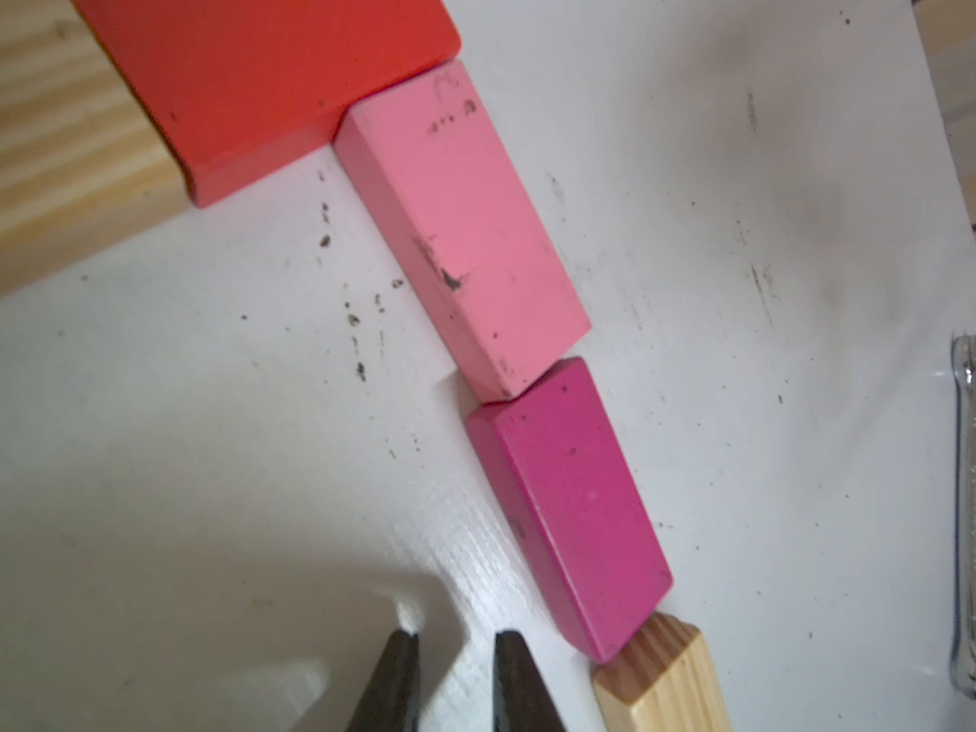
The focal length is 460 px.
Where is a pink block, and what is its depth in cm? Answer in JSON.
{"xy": [417, 144], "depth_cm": 9.0}
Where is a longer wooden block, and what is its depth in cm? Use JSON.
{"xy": [657, 689], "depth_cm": 11.2}
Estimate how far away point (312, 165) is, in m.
0.09
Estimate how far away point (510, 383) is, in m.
0.10
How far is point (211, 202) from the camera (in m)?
0.08
